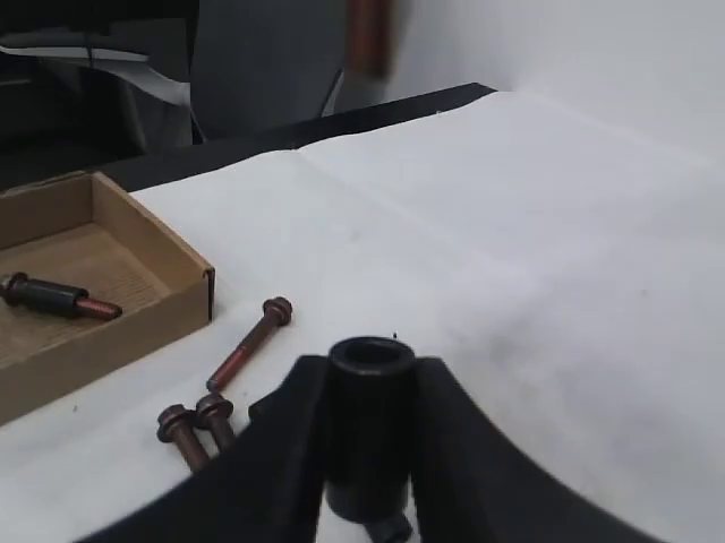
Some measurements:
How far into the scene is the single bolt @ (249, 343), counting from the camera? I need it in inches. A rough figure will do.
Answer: Roughly 13 inches.
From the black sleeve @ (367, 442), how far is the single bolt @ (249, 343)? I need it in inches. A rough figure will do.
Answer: Straight line: 9 inches.
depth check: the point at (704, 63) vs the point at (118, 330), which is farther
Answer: It's the point at (704, 63).
